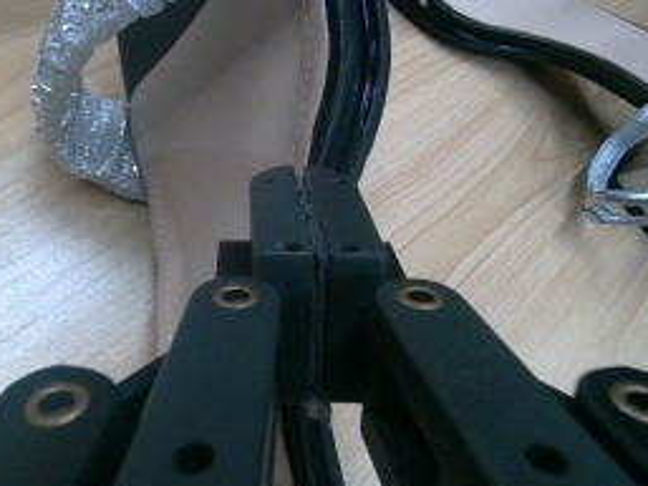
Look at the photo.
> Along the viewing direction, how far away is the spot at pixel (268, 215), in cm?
9.3 centimetres
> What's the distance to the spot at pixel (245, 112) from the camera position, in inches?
4.9 inches
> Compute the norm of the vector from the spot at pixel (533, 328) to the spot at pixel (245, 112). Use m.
0.148 metres
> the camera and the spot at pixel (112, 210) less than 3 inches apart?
no
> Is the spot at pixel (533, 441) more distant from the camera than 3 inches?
no
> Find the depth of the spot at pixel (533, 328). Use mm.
217 millimetres
